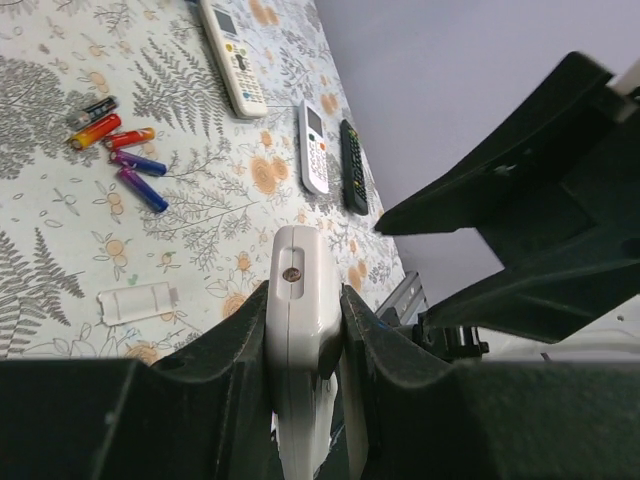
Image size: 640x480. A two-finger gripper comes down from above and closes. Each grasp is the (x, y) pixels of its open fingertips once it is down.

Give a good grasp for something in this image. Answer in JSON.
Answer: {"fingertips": [[63, 111], [170, 175]]}

